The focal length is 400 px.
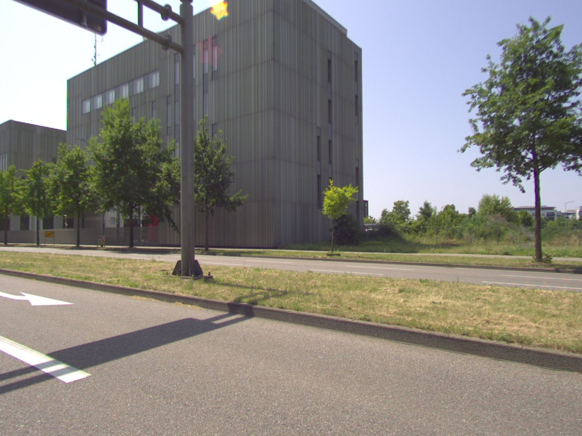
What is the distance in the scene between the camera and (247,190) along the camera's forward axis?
36373 mm

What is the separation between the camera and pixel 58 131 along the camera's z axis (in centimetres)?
7709

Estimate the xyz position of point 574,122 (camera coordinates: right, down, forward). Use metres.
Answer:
(11.30, -3.71, 16.44)

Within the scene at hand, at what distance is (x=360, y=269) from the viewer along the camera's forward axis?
15646mm

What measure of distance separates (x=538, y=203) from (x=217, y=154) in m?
21.7

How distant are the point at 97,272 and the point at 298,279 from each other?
19.4 ft

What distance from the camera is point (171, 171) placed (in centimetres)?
3534

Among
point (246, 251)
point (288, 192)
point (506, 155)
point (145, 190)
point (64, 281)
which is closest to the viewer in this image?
point (64, 281)

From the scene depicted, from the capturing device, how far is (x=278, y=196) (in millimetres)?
35266

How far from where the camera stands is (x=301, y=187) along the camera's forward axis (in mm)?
38254

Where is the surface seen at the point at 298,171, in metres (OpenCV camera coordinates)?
(0.66, -4.25, 37.92)

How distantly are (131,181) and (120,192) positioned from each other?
1.31 meters

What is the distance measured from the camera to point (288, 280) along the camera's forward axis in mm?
9374

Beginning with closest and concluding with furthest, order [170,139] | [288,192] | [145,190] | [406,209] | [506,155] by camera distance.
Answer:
[506,155], [145,190], [288,192], [170,139], [406,209]

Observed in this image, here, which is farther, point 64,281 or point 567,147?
point 567,147

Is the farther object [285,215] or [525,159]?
[285,215]

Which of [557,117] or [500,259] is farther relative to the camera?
[500,259]

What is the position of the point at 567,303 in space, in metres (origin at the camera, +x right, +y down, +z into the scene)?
(4.41, 1.33, 6.57)

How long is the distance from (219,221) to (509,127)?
2680cm

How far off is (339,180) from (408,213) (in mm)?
16065

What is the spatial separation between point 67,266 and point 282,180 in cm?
2379

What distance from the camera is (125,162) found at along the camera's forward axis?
106 ft

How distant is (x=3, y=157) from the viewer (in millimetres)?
71892
